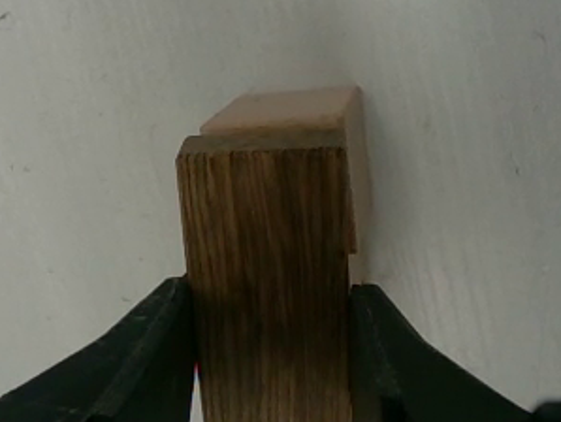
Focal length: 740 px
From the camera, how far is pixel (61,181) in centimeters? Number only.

19.2

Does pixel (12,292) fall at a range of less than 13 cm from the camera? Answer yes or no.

No

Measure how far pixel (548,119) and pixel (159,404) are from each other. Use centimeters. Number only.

10.5

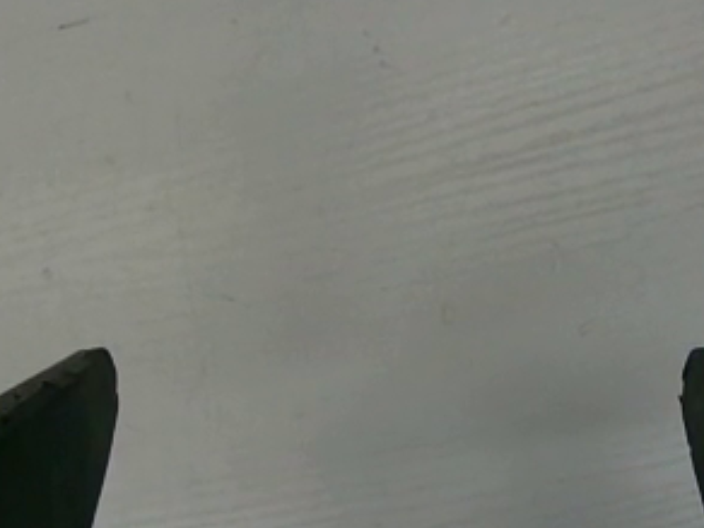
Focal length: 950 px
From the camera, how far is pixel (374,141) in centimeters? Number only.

26.9

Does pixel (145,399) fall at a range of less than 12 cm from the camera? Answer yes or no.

No

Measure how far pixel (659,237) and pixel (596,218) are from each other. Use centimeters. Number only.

1.7

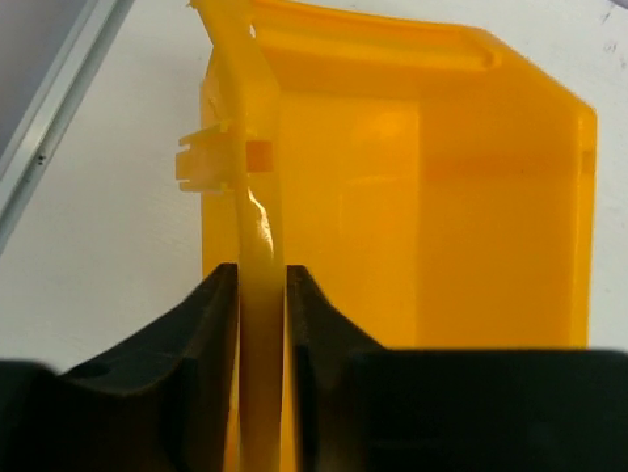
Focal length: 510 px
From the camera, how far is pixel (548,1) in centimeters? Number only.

29.5

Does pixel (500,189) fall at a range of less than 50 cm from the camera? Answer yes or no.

Yes

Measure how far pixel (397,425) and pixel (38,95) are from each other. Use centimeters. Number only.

31.0

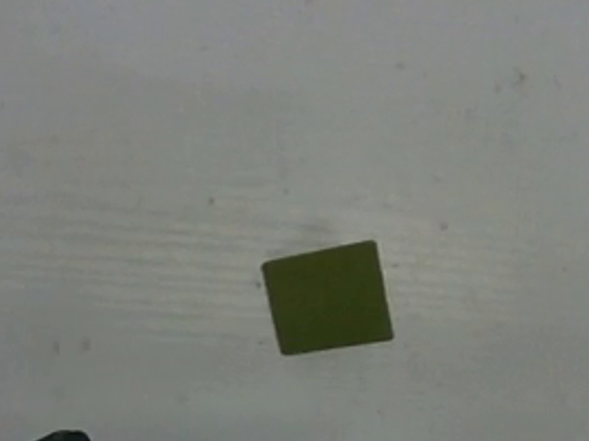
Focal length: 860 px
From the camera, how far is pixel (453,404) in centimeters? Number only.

27.5

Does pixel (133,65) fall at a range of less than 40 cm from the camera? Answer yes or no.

Yes

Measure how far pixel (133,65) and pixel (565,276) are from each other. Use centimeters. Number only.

15.5

